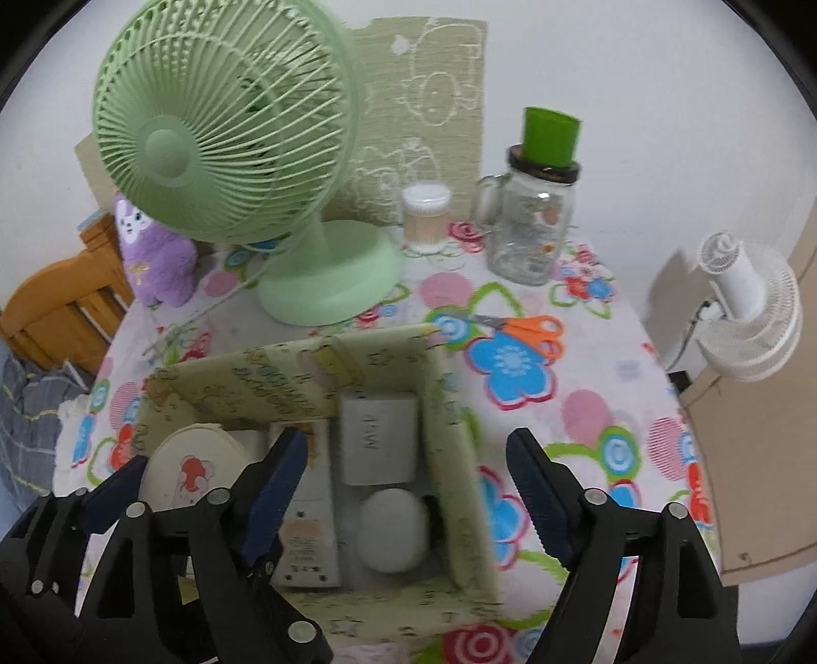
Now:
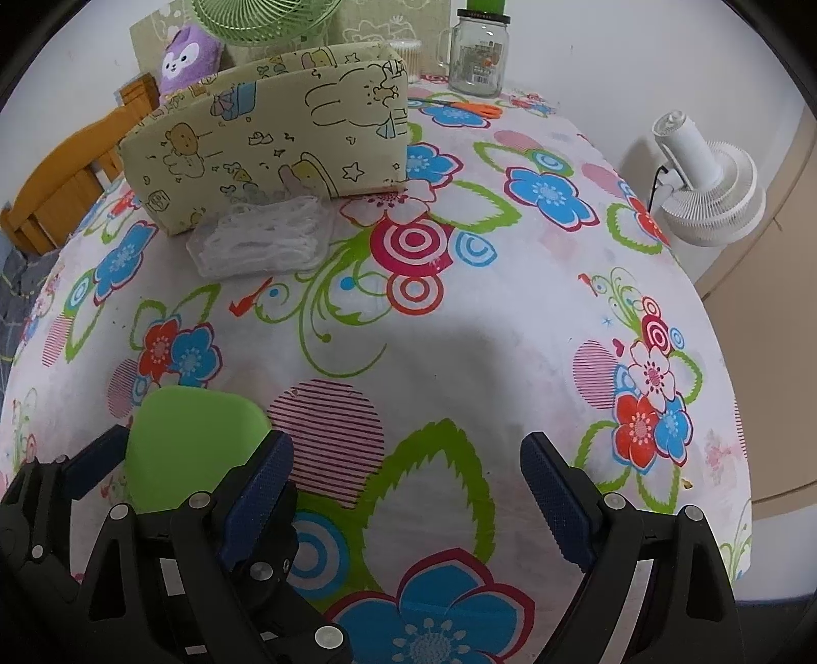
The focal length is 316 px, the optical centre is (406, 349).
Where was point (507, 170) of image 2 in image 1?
hidden
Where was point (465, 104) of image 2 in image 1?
[520, 322]
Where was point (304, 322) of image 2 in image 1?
out of view
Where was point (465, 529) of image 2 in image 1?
out of view
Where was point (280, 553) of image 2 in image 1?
on the gripper
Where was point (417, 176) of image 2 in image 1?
hidden
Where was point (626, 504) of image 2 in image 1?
on the gripper
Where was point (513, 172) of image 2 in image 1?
hidden
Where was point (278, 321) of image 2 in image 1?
out of view
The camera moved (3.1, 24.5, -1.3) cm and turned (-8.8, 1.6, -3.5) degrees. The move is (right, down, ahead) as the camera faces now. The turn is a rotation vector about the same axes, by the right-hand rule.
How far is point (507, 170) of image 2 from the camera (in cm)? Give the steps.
In image 1: hidden, so can't triangulate
Estimated depth ≈ 22.4 cm
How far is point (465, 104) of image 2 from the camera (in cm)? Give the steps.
In image 1: (520, 322)
Lens distortion: too large to triangulate
Estimated depth ≈ 30.4 cm
